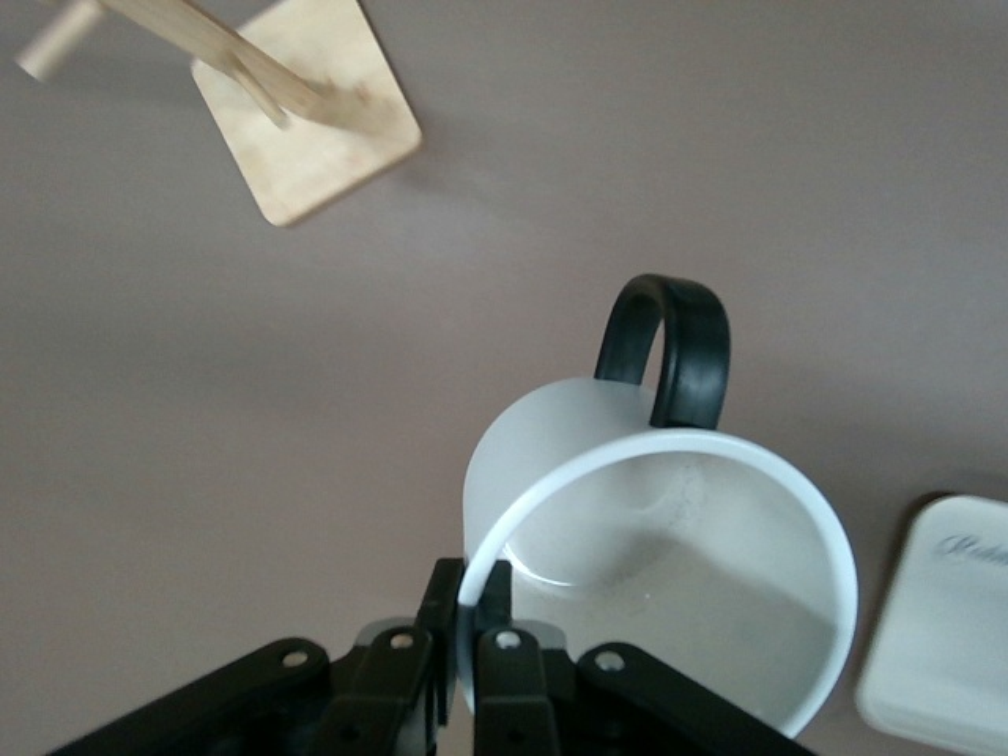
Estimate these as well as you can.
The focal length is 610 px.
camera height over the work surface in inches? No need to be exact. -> 21 inches
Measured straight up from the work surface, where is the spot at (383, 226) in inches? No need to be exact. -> 0 inches
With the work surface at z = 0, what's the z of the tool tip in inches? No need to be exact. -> 15 inches
